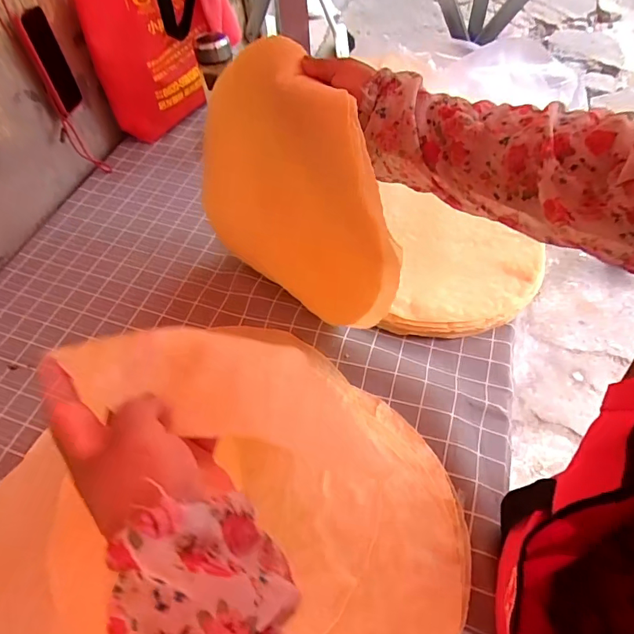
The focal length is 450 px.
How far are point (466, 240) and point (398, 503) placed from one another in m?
0.412

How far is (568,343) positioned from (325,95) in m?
1.297

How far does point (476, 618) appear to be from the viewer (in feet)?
1.608

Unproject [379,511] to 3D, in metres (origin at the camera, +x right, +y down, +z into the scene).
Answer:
(0.069, 0.213, 0.492)

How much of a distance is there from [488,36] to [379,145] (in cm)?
91.7

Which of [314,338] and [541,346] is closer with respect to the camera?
[314,338]

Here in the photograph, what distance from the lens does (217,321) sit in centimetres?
66.9

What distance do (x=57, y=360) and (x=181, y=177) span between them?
0.653 metres

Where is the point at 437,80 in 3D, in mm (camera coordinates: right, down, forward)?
(246, -481, 898)

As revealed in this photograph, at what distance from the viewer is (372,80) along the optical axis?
420 millimetres

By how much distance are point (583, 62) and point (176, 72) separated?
2.207m

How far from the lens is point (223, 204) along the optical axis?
2.101 ft

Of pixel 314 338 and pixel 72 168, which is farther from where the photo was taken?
pixel 72 168

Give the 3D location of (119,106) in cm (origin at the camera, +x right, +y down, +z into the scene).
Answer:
(-39.3, -42.0, 89.3)

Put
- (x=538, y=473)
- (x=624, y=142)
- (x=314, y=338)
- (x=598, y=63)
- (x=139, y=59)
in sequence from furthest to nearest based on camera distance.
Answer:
(x=598, y=63) → (x=538, y=473) → (x=139, y=59) → (x=314, y=338) → (x=624, y=142)

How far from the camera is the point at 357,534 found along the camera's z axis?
47.8cm

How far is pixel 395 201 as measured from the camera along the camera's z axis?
73.2 cm

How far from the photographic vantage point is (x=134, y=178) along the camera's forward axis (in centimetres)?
87.5

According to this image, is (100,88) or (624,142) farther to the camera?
(100,88)

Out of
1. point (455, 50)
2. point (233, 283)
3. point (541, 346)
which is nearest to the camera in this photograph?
point (233, 283)

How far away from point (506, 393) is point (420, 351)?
12.1cm

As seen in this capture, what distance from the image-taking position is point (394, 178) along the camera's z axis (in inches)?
17.76

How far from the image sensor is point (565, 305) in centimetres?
147.8
